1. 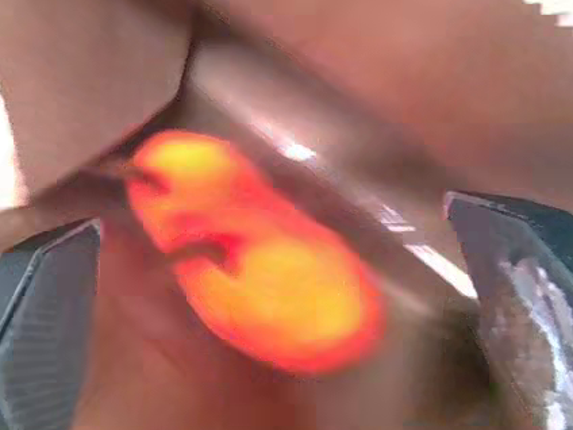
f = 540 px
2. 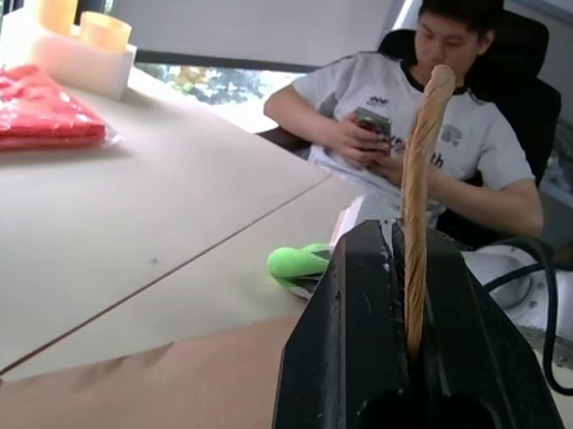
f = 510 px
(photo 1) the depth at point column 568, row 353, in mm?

74 mm.

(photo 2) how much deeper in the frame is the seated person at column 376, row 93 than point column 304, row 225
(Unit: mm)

563 mm.

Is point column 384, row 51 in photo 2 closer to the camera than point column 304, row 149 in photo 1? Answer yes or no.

No.

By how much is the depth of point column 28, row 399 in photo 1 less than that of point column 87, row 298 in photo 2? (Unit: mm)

287 mm.

